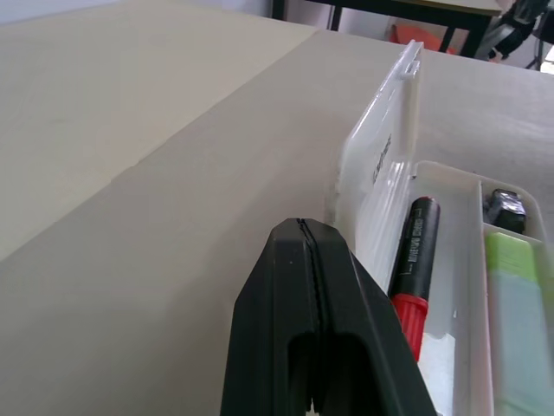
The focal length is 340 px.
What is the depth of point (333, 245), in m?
0.073
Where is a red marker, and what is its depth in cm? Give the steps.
Position in the image: (409, 294)
Edges: (393, 275), (430, 279)
Apparent span = √((430 − 393)² + (279 − 275)²) = 37 px
Physical span ≈ 1.9 cm
Distance = focal length × physical span / apparent span = 340 × 1.9 / 37 = 17.5 cm
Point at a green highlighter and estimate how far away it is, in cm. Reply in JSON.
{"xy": [522, 368], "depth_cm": 15.4}
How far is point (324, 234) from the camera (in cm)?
7.8
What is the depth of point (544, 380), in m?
0.151
